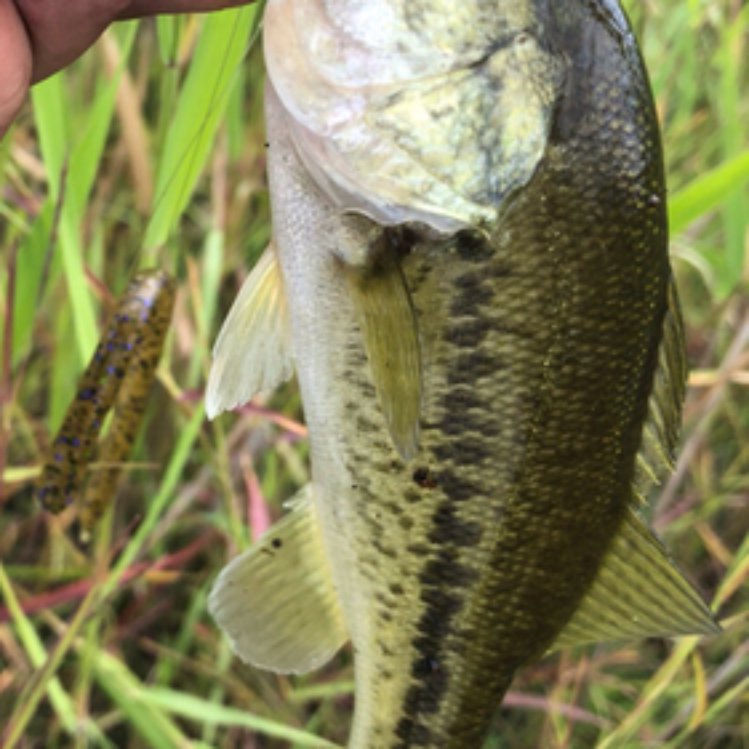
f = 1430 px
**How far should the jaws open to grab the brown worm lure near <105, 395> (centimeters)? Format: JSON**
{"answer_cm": 0.8}

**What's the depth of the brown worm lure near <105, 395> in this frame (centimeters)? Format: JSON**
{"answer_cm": 17.5}

